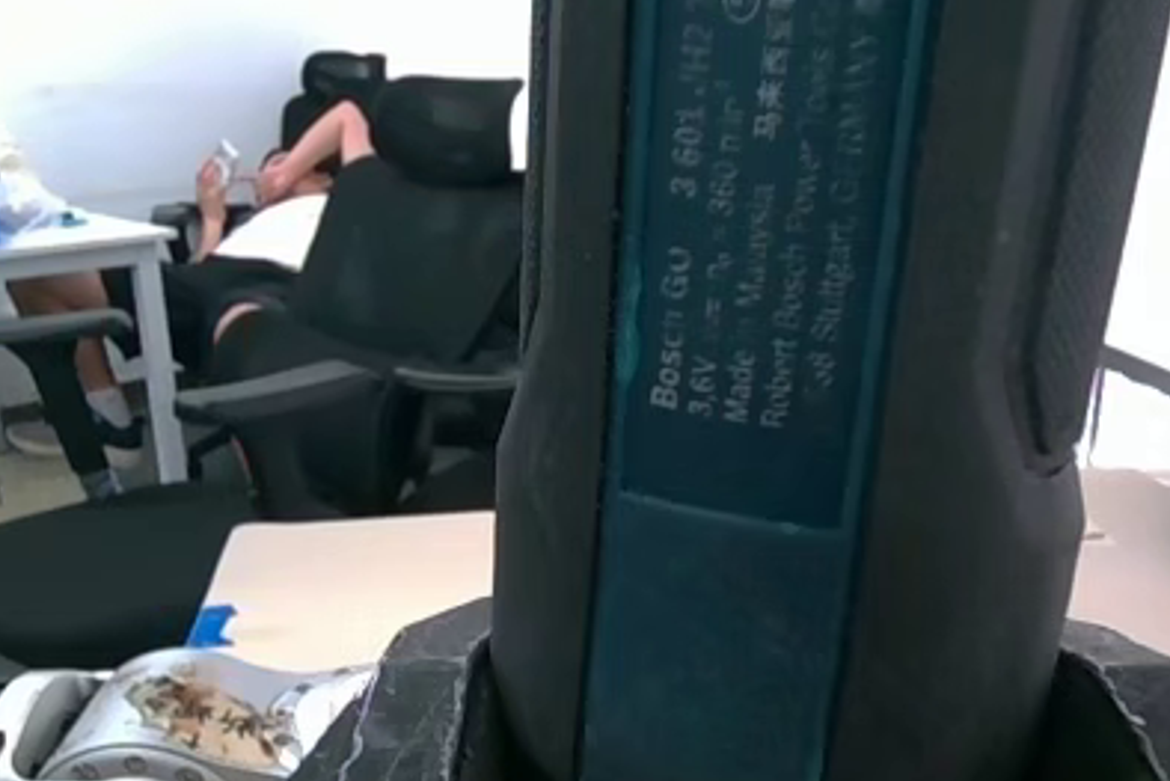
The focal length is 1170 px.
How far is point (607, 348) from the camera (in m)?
0.06
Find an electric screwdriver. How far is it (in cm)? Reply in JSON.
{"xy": [832, 170], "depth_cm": 5.8}
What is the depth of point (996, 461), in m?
0.06
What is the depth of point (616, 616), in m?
0.07
